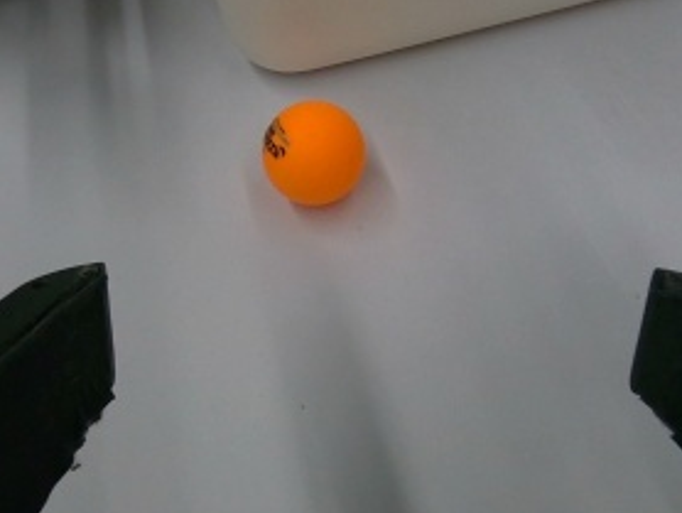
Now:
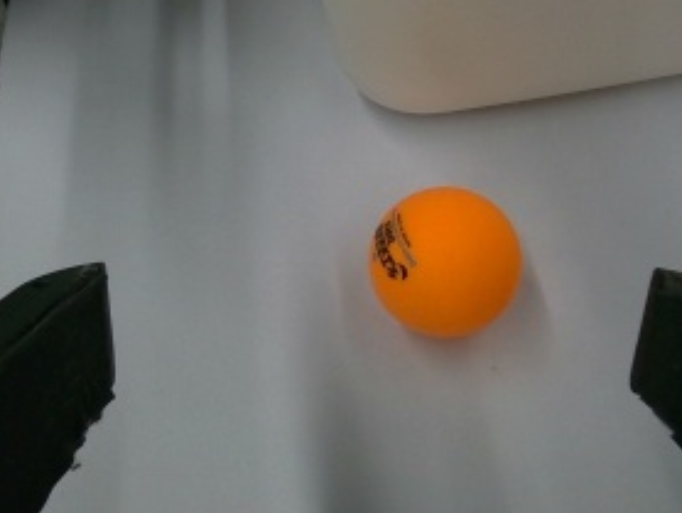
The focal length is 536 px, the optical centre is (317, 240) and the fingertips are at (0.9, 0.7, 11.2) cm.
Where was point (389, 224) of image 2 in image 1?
[272, 126]
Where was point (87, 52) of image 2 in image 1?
[33, 59]
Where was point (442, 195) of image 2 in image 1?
[309, 104]
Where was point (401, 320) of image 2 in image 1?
[287, 194]
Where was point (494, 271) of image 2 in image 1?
[346, 151]
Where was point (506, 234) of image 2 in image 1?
[354, 129]
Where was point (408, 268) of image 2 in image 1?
[285, 148]
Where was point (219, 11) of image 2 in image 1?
[137, 19]
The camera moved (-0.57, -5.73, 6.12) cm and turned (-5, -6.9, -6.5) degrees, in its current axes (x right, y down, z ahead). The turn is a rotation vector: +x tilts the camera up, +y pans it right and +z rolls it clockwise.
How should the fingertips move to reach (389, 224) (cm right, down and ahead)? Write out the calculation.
In image 1: (272, 126)
Lens distortion: small
Corrected for the turn = (272, 126) rotated by (5, 6.9, 6.5) degrees = (352, 75)
Disparity in y = 75 - 224 = -149 px
Pixels from centre = 75 - 240 = -165 px
Depth = (focal length * move down - pixels from centre * move ahead) / disparity = (536 * (-5.73) - (-165) * 6.12) / (-149) = (-3071.28 - (-1009.8)) / (-149) = -2061.48 / (-149) = 13.8 cm
Right of the camera = (x - centre x) * depth / focal length = (389 - 317) * 13.8 / 536 = 1.9 cm
Down from the camera = (y - centre y) * depth / focal length = (224 - 240) * 13.8 / 536 = -0.4 cm
From the fingertips = (right, down, depth) - fingertips = (1.9, -0.4, 13.8) - (0.9, 0.7, 11.2) = (1.0, -1.1, 2.6) cm
Between the fingers? no
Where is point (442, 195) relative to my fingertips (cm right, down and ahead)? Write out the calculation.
In image 1: (309, 104)
Lens distortion: small
Corrected for the turn = (309, 104) rotated by (5, 6.9, 6.5) degrees = (393, 55)
Disparity in y = 55 - 195 = -140 px
Pixels from centre = 55 - 240 = -185 px
Depth = (focal length * move down - pixels from centre * move ahead) / disparity = (536 * (-5.73) - (-185) * 6.12) / (-140) = (-3071.28 - (-1132.2)) / (-140) = -1939.08 / (-140) = 13.9 cm
Right of the camera = (x - centre x) * depth / focal length = (442 - 317) * 13.9 / 536 = 3.2 cm
Down from the camera = (y - centre y) * depth / focal length = (195 - 240) * 13.9 / 536 = -1.2 cm
From the fingertips = (right, down, depth) - fingertips = (3.2, -1.2, 13.9) - (0.9, 0.7, 11.2) = (2.3, -1.9, 2.7) cm
Between the fingers? no
